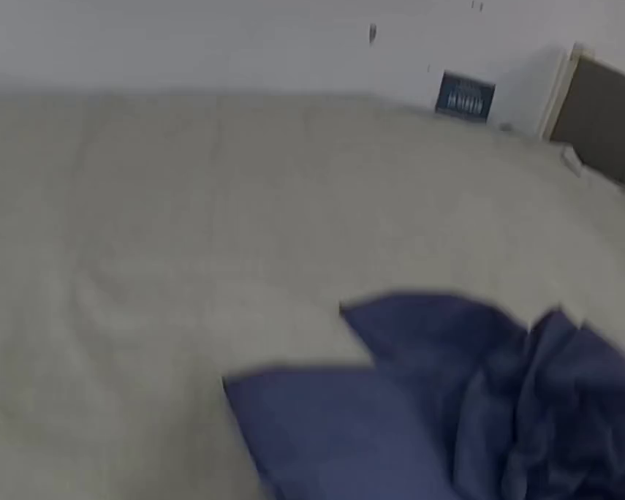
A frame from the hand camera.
- Which sits closer to the camera, the point at (160,47) or the point at (2,217), in this frame?
= point at (2,217)
- How far from the point at (272,109) is the point at (160,47), in centimetres? No need to be exact. Digits only.
= 37
- What distance is the point at (241,404) from the camera at, in centimetres? No need to be exact. Digits only.
= 25
- Determine whether the point at (593,91) is positioned at a distance of less than 40cm from the camera.
= no
- What's the range from the camera to the point at (474,5), in centimetres? No need to be exact. Digits only.
= 98
- Please give distance of the point at (474,5) from the point at (232,457). In centimetres, please. No need to be exact. Digits only.
= 121
- Would you say the point at (272,109) lies more than 160cm from where the camera is?
= no
- How far away does the point at (232,457) sit from the point where this was shot, in centimetres? No need to be exact. Digits only.
= 23
